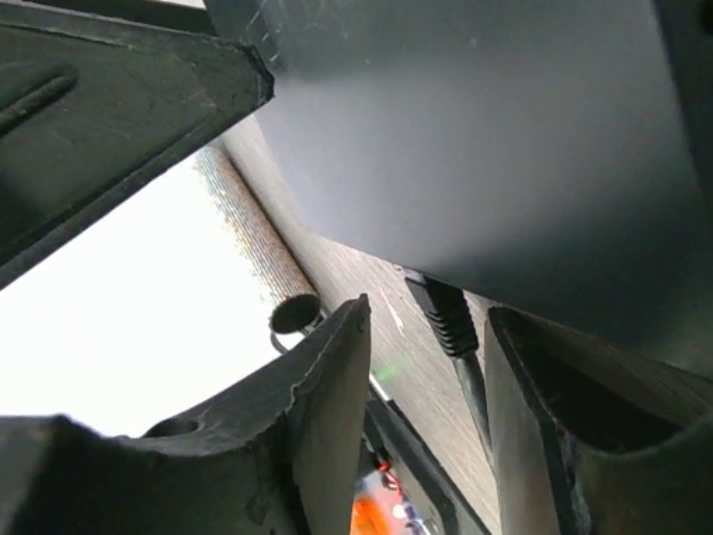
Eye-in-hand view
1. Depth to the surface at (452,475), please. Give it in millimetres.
292 millimetres
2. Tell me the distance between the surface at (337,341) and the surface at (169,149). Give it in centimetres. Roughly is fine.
5 centimetres
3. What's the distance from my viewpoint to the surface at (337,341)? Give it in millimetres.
116 millimetres
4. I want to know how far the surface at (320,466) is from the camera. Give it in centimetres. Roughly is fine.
10 centimetres
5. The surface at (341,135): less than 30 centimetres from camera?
Yes
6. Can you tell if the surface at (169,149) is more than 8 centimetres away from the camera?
Yes
